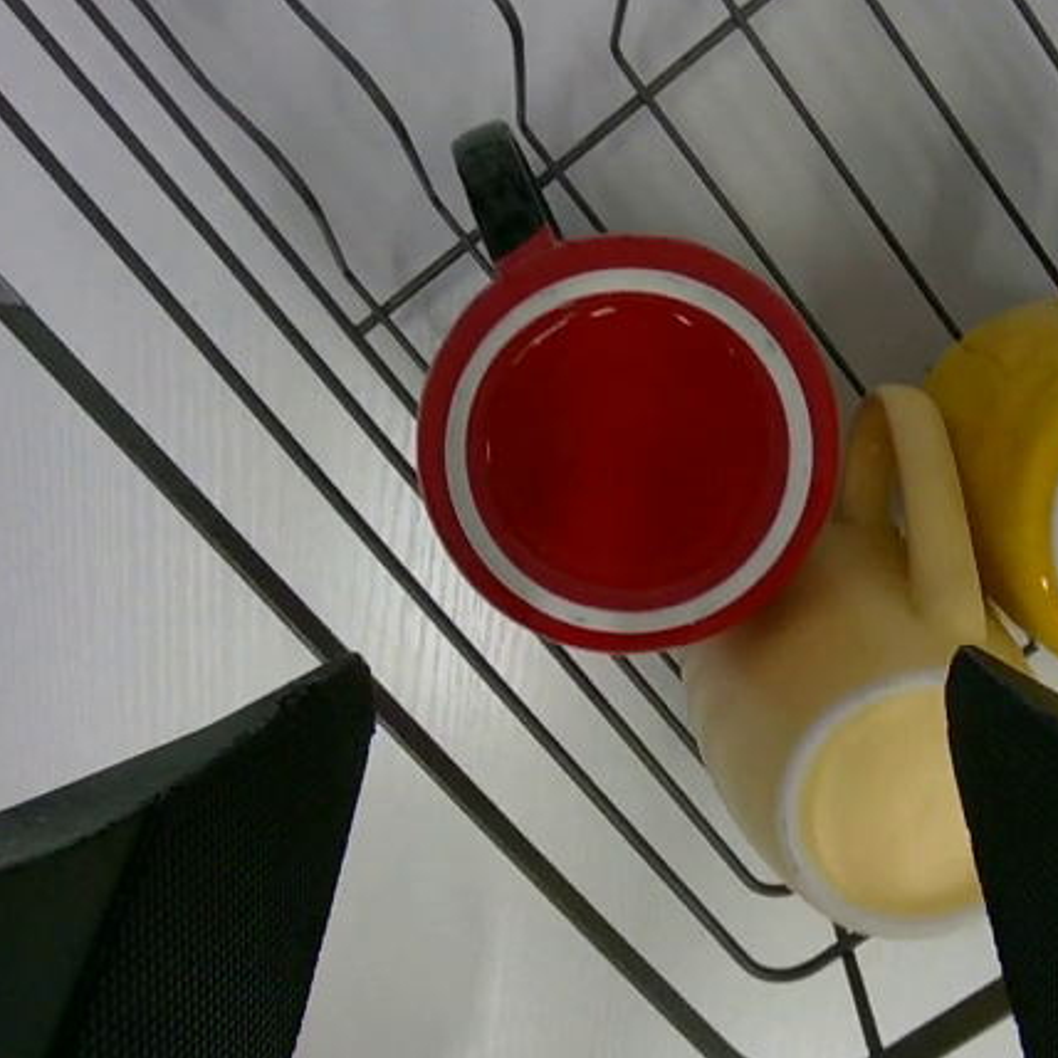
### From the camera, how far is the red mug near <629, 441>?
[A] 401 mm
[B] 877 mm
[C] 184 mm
[C] 184 mm

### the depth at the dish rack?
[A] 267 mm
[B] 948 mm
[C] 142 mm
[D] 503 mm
[A] 267 mm

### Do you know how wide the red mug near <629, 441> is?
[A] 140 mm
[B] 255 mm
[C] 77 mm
[C] 77 mm

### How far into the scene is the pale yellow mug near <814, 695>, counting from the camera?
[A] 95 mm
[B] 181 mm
[B] 181 mm

